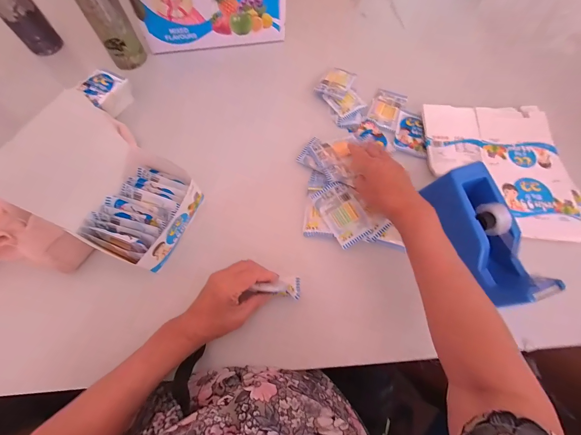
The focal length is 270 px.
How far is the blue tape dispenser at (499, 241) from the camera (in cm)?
38.2
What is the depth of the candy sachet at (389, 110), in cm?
53.7
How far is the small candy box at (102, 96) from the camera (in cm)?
50.0
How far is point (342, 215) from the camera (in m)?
0.423
